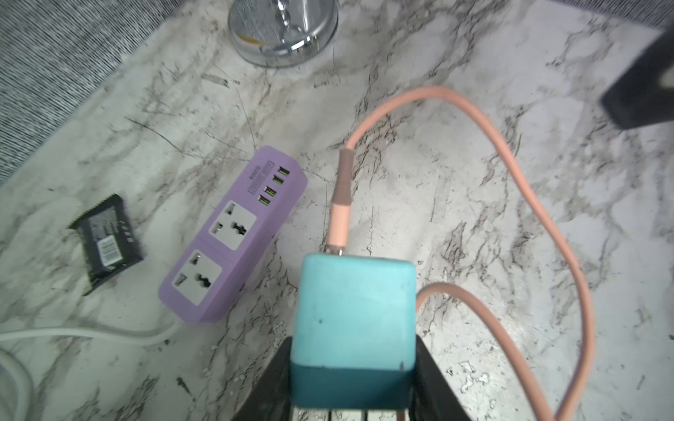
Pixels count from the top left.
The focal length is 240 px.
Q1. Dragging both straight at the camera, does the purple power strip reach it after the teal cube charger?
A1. Yes.

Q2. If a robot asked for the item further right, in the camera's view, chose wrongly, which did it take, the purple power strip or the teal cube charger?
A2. The purple power strip.

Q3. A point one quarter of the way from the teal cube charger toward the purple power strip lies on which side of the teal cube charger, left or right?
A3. Left.

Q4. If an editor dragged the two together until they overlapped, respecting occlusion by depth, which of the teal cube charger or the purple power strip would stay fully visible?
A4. The teal cube charger.

